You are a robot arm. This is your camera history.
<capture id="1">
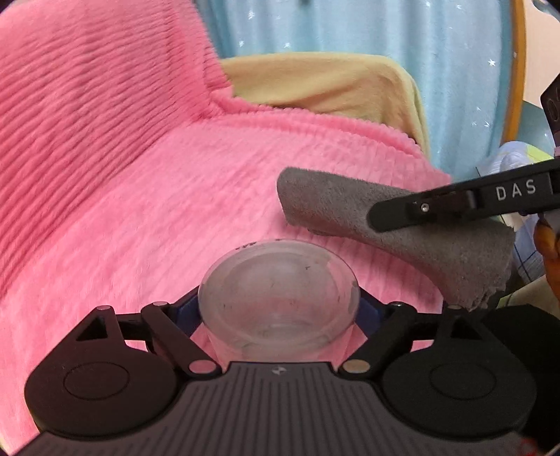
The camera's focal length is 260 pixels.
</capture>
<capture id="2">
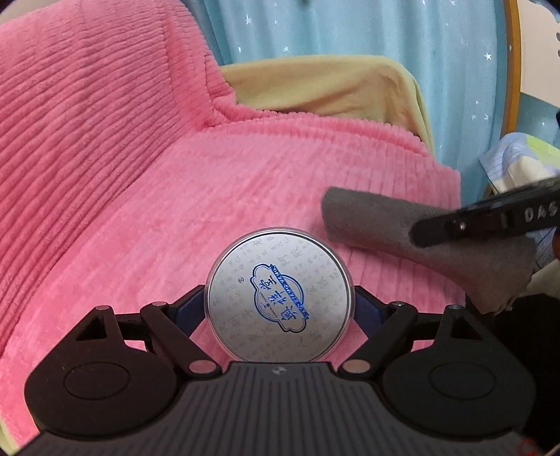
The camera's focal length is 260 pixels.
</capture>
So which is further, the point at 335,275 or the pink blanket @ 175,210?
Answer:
The pink blanket @ 175,210
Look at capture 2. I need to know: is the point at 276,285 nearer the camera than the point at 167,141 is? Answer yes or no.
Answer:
Yes
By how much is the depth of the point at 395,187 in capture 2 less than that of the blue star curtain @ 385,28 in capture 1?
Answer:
0.130 meters
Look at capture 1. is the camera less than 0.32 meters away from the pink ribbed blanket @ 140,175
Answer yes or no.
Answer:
No
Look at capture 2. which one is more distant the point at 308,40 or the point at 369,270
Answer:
The point at 308,40
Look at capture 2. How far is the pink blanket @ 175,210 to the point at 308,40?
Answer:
0.498 meters
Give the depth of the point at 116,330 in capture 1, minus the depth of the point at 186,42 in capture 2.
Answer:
-0.371 meters
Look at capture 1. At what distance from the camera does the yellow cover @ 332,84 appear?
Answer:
0.459 meters
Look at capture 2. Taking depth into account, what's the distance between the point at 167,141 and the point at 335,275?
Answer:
0.503 meters
